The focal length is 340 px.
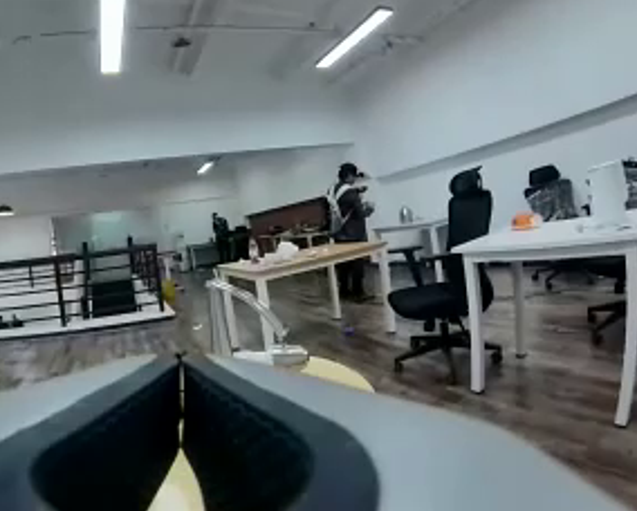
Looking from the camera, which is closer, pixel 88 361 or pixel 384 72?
pixel 88 361

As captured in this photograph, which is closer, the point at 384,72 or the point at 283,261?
the point at 283,261

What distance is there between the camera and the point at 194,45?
11.356 ft

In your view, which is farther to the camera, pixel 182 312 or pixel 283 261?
pixel 182 312

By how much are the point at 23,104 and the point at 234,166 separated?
368.3 centimetres

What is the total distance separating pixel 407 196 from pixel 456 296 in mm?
3372

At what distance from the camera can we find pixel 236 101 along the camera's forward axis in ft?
14.722

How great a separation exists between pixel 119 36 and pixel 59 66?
2.031 metres

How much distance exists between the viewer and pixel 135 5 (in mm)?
2581

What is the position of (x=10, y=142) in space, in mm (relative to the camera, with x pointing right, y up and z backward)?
(-3669, 1302, -2793)

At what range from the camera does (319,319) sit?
363.9 centimetres

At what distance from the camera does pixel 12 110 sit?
274.7 cm

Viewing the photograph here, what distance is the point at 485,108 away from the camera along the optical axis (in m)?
3.913

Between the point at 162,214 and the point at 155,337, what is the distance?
254.0 centimetres

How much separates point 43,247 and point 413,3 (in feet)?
20.518

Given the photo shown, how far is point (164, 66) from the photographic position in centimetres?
382.6

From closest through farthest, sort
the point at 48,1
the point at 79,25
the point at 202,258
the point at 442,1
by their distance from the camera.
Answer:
the point at 48,1 < the point at 79,25 < the point at 442,1 < the point at 202,258

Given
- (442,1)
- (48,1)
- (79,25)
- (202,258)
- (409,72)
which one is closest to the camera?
(48,1)

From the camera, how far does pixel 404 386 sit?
2117 mm

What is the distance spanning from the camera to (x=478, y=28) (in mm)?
3581

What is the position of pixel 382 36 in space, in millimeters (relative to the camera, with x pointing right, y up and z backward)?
(1035, 2790, -4148)

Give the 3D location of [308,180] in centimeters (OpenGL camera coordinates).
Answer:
(-14.7, 135.6, -626.5)

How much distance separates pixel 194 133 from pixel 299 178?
8.134 feet
